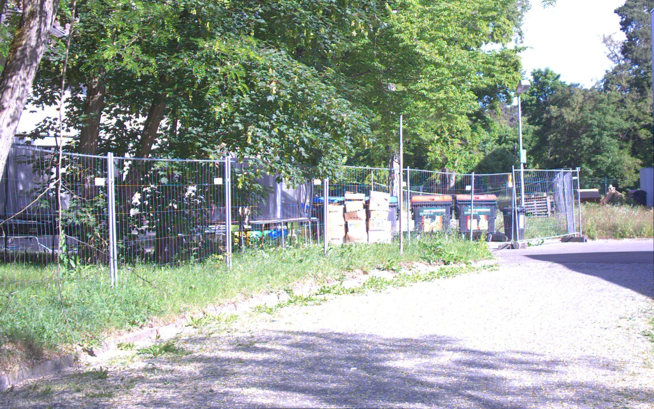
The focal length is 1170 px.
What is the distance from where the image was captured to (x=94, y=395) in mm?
9088

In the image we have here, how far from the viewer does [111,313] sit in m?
12.5

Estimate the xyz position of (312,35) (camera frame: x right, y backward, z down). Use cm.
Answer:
(-20, -1949, -273)

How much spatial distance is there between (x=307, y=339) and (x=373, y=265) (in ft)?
27.7

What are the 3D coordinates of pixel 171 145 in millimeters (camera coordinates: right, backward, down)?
(-2938, -22386, -1050)

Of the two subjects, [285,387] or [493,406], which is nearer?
[493,406]

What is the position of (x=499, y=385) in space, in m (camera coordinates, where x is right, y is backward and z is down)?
(1.38, -9.24, 1.45)

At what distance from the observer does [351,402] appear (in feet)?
28.2

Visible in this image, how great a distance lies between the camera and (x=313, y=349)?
11.4 metres

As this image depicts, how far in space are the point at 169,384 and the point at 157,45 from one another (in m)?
10.6

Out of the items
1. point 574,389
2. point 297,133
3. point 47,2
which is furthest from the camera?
point 297,133

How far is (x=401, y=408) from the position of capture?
8.47 metres

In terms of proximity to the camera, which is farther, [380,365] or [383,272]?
[383,272]

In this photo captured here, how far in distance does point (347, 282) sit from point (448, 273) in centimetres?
404

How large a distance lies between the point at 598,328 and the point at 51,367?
6.06 metres

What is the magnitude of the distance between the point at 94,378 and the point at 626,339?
5.58 meters

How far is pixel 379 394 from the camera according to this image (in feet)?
29.2

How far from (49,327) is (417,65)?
2680cm

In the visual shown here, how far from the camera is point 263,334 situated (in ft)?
41.9

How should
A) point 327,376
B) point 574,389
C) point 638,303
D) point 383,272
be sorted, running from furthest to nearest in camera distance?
point 383,272, point 638,303, point 327,376, point 574,389

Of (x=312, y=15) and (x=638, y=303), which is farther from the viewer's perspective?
(x=312, y=15)

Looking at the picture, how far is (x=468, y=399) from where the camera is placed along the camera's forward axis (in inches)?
342

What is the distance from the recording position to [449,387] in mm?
9250
